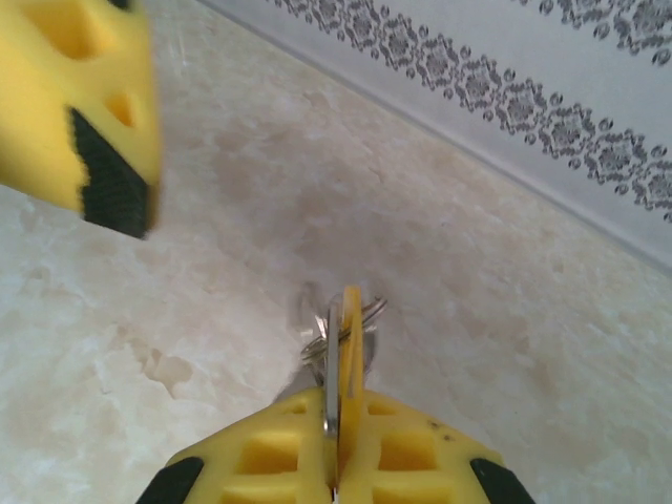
point (483, 33) or point (77, 193) nearer to camera
(1) point (483, 33) (2) point (77, 193)

2

Between point (565, 175) and point (326, 17), what's the distance?
(1) 18.7 cm (2) 39.1 cm

2

Estimate the distance between the camera and point (326, 17).
(1) 89.1 cm (2) 58.4 cm

2

From where this photo was taken, how far away is point (565, 175)?
(1) 28.4 cm (2) 51.0 cm (3) 15.8 cm

2

Camera-to-point (432, 386) range?
(1) 35.1 cm (2) 60.6 cm (3) 104.5 cm (4) 20.3 cm

1

Tell me how far it is between point (77, 193) and point (266, 252).
(1) 182.6 cm (2) 58.5 cm (3) 33.1 cm (4) 103.3 cm

3

What depth does the camera see point (266, 252) at?
(1) 18.1 cm (2) 27.0 cm (3) 40.5 cm

3

what is distance of point (370, 279) to the camera
(1) 25.6 cm (2) 63.8 cm (3) 40.4 cm

3

